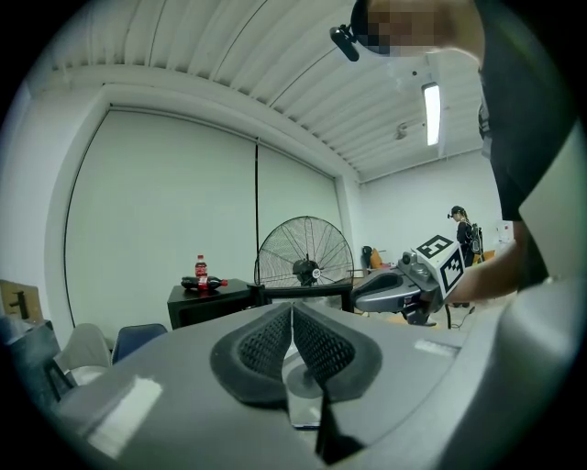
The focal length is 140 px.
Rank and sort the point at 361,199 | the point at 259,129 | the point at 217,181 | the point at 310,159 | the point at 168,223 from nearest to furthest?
the point at 168,223 < the point at 217,181 < the point at 259,129 < the point at 310,159 < the point at 361,199

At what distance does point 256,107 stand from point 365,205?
9.103ft

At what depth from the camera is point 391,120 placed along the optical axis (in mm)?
1444

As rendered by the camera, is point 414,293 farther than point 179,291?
No

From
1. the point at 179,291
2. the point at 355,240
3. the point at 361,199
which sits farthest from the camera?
the point at 361,199

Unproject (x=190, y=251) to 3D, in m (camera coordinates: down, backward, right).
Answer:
(0.132, -0.933, -0.815)

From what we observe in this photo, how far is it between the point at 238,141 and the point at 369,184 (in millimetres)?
2828

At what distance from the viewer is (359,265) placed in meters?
2.445

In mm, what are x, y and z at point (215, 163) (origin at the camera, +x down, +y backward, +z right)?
(-678, -1127, -753)

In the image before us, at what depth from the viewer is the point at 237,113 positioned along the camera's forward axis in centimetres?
110.2

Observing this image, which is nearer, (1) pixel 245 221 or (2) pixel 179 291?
(2) pixel 179 291

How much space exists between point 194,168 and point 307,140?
1511mm

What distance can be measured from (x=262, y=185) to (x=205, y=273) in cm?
113.3

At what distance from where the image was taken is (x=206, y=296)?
439mm

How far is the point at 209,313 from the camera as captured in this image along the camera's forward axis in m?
0.437

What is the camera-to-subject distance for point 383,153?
7.273 feet

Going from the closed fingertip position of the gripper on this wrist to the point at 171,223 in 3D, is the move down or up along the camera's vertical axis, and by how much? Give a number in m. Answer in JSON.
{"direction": "up", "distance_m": 0.143}

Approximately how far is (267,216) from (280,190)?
1.288 ft

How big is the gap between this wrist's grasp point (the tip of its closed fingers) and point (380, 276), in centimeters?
19.9

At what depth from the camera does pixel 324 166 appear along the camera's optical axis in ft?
7.107

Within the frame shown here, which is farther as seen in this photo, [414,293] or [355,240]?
[355,240]

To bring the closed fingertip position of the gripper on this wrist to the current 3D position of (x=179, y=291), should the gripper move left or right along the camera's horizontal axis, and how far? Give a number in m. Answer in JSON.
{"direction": "left", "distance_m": 0.517}

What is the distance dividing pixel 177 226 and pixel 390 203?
3.485 m

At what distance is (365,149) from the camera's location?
6.963ft

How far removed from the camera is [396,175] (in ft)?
8.252

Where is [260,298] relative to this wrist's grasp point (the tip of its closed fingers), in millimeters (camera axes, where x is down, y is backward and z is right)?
(205, -414, -143)

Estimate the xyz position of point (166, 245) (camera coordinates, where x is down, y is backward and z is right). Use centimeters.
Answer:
(7.8, -81.7, -95.5)
